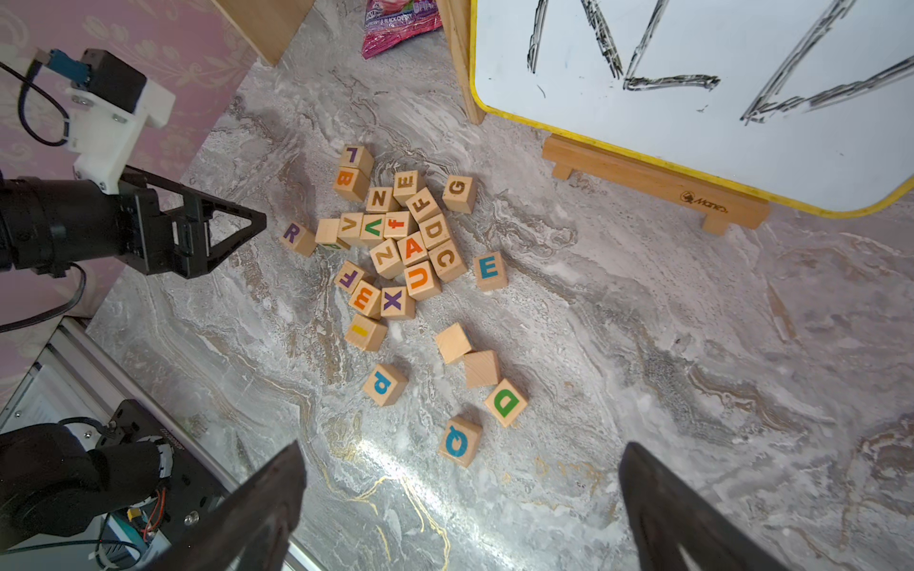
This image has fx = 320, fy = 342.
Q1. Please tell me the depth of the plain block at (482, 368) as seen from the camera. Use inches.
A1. 12.0 inches

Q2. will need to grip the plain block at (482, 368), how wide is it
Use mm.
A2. 33 millimetres

